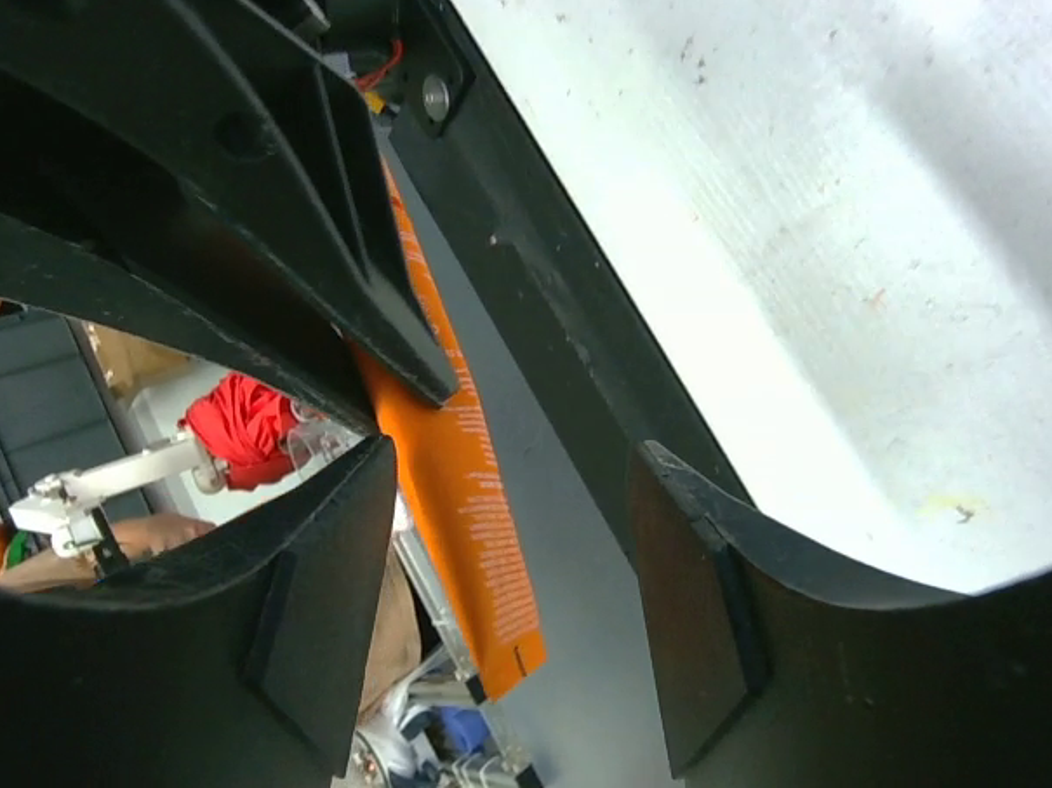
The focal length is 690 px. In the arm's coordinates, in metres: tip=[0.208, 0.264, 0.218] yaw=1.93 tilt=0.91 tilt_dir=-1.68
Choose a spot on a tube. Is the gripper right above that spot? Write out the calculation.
Tube: pixel (475, 529)
Where the gripper would land: (922, 245)
Error right in the picture: about -0.003 m
Error up in the picture: about -0.020 m
Picture right, in the arm's axes = (cos(yaw), sin(yaw)) = (cos(1.93), sin(1.93)) = (-0.352, 0.936)
Picture up, in the arm's axes = (-sin(yaw), cos(yaw)) = (-0.936, -0.352)
Move = error right * picture right + error up * picture up = -0.003 * (-0.352, 0.936) + (-0.020) * (-0.936, -0.352) = (0.020, 0.004) m
New position = tip + move = (0.208, 0.264) + (0.020, 0.004) = (0.228, 0.268) m
Length of the move = sqrt(0.020^2 + 0.004^2) = 0.02040 m
Lined up (within 0.02 m)? 0.02040 >= 0.02, so no
